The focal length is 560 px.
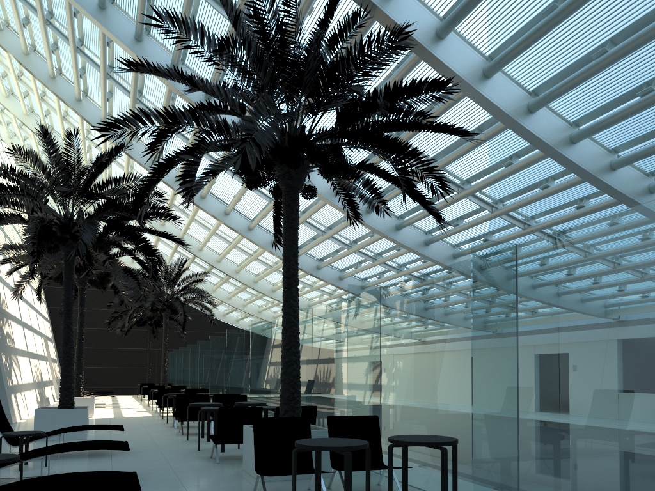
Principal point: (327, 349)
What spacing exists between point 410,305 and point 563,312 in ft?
8.53

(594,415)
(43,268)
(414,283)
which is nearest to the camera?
(594,415)

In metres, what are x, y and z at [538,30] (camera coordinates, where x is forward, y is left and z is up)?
(7.62, -2.89, 4.36)

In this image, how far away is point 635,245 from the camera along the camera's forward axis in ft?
13.4

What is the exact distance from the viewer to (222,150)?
822 centimetres

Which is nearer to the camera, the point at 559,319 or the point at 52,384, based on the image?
the point at 559,319

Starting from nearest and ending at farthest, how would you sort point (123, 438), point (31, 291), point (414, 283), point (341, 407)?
1. point (414, 283)
2. point (341, 407)
3. point (123, 438)
4. point (31, 291)

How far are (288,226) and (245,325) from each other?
30543 millimetres

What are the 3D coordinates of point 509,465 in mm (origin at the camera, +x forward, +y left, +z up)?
(5155, -1682, -1072)

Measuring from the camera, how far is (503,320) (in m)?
5.19

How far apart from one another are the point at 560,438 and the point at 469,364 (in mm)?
1421

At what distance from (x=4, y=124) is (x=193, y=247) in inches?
440

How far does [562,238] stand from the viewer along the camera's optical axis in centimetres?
475

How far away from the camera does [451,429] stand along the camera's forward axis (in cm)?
621

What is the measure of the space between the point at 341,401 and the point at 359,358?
1600mm

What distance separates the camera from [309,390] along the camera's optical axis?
10.5 m

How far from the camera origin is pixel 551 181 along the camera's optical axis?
36.5ft

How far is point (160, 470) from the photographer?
8029mm

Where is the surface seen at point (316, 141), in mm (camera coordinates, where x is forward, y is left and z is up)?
(8022, 161, 2988)

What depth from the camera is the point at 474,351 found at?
5.06 meters

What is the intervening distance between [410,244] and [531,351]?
10470 millimetres

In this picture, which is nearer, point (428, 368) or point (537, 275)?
point (537, 275)

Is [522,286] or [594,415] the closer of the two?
[594,415]
